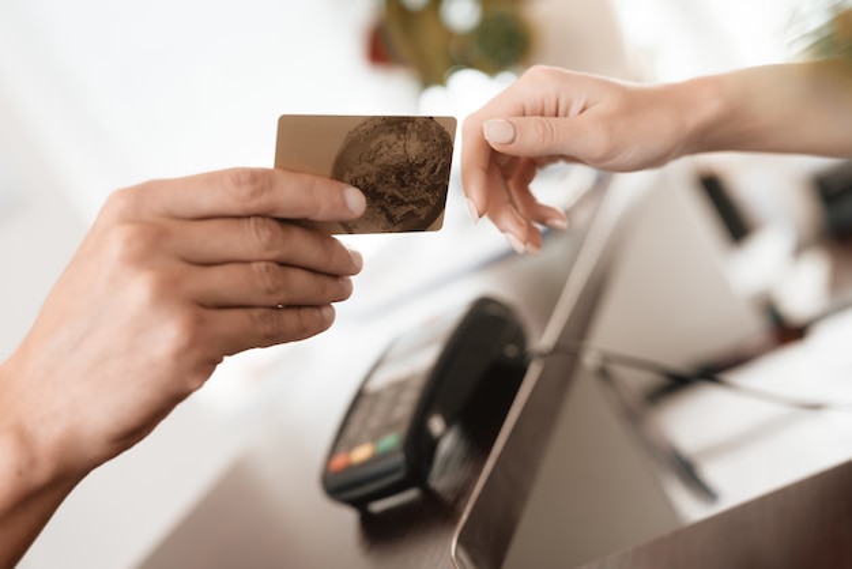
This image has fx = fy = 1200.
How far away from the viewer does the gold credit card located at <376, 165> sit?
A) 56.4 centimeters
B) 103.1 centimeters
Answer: A)
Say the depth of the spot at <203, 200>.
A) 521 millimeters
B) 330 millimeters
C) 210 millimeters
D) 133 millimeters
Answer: A)
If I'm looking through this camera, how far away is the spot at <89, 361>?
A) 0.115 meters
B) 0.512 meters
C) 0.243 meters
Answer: B)
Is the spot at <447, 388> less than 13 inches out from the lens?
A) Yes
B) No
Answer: B)
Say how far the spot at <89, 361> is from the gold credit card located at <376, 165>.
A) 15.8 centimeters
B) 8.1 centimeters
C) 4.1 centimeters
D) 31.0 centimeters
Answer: A)
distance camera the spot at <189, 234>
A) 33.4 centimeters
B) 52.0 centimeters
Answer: B)
